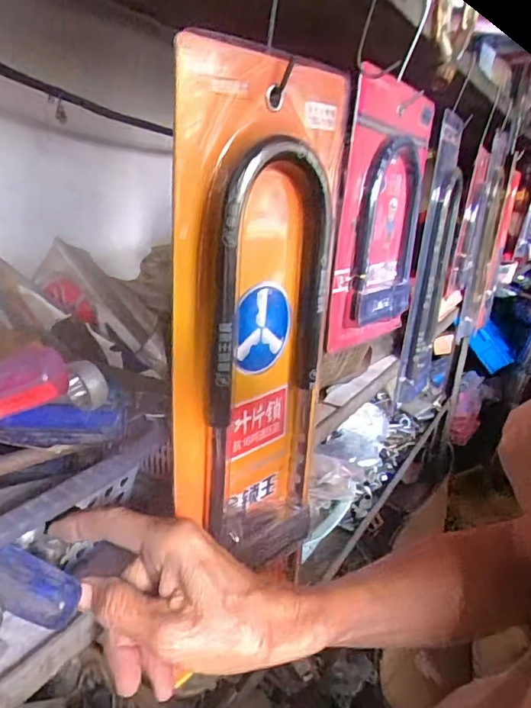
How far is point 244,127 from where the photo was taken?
0.984 feet

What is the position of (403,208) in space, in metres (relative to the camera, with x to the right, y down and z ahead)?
(0.155, -0.163, 0.605)

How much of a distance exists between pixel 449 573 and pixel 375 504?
588mm

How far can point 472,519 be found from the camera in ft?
5.513

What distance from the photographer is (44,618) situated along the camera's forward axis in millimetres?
262

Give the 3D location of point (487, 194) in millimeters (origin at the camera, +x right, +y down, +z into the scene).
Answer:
(452, -324, 1097)

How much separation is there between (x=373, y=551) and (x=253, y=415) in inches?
37.79

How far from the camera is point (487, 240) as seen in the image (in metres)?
1.179

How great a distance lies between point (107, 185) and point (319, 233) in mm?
462

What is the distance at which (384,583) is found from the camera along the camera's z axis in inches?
13.05

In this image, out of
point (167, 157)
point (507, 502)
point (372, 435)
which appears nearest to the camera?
point (167, 157)

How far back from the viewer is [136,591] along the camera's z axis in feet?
0.912

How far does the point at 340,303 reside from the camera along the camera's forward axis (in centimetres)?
53.2

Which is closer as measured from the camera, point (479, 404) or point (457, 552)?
point (457, 552)

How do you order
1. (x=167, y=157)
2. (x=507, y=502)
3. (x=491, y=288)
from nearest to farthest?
(x=167, y=157) → (x=491, y=288) → (x=507, y=502)

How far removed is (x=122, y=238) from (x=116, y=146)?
12.4 centimetres

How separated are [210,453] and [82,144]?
0.506m

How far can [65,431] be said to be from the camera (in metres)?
0.287

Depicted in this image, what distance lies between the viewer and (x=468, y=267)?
109.6 centimetres

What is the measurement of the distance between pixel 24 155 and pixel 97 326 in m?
0.350

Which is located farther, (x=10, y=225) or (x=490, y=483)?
(x=490, y=483)

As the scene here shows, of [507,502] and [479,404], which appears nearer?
[507,502]

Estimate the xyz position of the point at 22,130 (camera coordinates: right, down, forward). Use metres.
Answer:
(-0.276, -0.255, 0.613)
